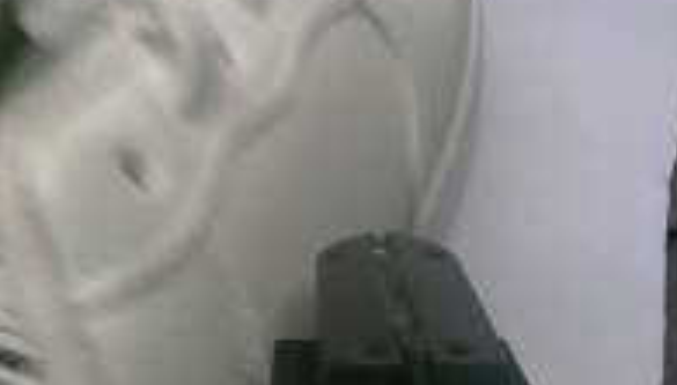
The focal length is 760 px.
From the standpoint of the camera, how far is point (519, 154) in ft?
0.68

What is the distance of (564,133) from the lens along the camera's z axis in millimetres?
209

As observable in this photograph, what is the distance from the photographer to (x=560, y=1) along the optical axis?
0.759 ft

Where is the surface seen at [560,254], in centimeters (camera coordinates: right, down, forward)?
(5.6, 1.6, 19.2)

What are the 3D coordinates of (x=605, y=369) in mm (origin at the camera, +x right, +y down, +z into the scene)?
(63, 42, 177)

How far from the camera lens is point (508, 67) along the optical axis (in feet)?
0.72

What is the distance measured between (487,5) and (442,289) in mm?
155

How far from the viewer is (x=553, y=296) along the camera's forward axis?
7.33 inches

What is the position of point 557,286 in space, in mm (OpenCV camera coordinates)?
(54, 23, 188)

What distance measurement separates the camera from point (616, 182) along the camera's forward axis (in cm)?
20.1

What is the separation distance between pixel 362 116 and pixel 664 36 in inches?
4.83

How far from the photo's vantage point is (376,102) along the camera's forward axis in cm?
14.9

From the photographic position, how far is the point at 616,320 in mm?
182

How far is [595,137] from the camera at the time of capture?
0.682 feet

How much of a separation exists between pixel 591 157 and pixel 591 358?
0.06 metres
